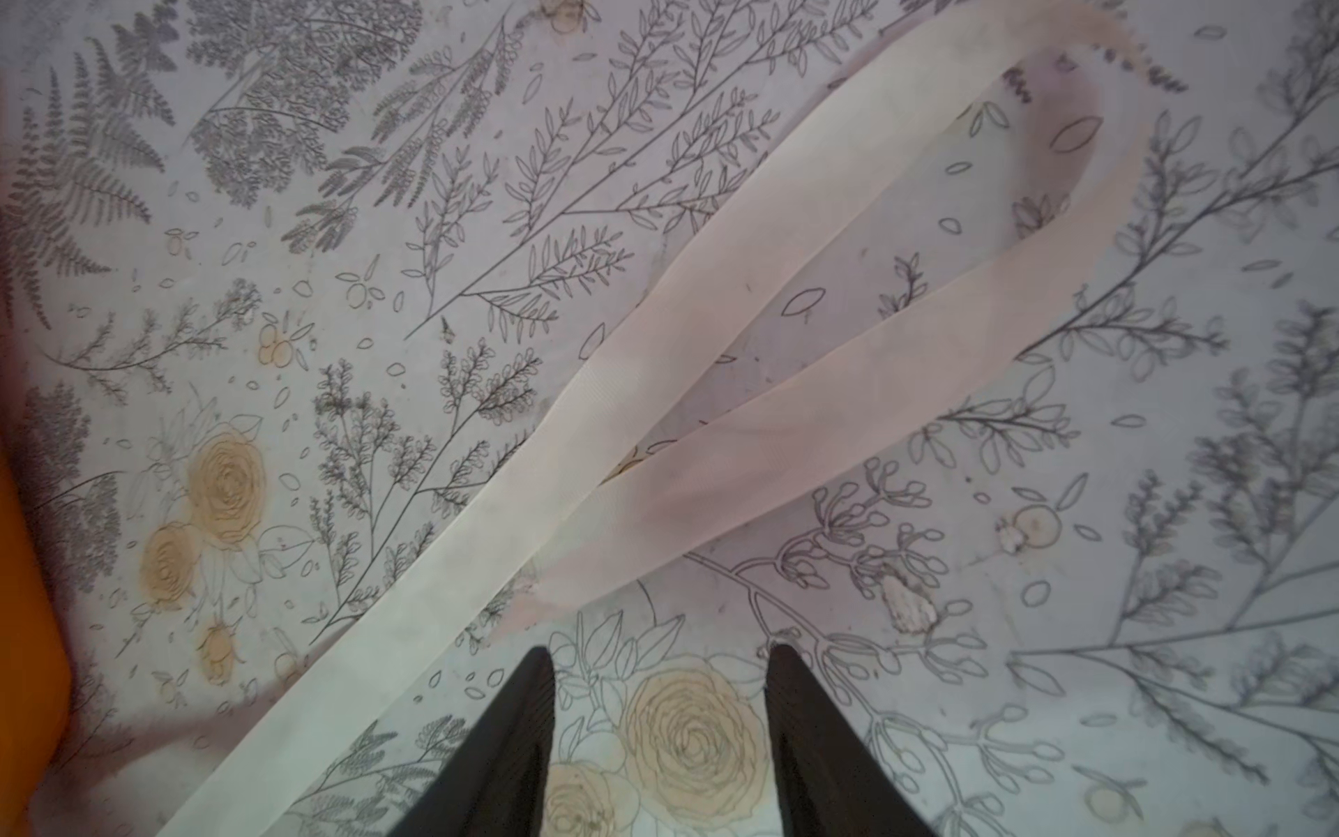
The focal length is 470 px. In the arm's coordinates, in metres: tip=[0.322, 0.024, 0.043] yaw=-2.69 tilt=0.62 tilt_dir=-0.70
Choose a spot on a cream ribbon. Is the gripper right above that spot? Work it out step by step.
Cream ribbon: at (778, 446)
Spot straight below the gripper: (689, 622)
Error right in the picture ≈ 0.024 m
Error up in the picture ≈ 0.043 m
Picture right, in the arm's axes = (cos(yaw), sin(yaw)) = (cos(-2.69), sin(-2.69)) = (-0.900, -0.436)
Picture up, in the arm's axes = (-sin(yaw), cos(yaw)) = (0.436, -0.900)
Move = error right * picture right + error up * picture up = 0.024 * (-0.900, -0.436) + 0.043 * (0.436, -0.900) = (-0.003, -0.049) m
New position = tip + move = (0.322, 0.024) + (-0.003, -0.049) = (0.319, -0.025) m
Distance to move = sqrt((-0.003)^2 + (-0.049)^2) = 0.049 m
Lined up (within 0.02 m)? 0.049 >= 0.02, so no
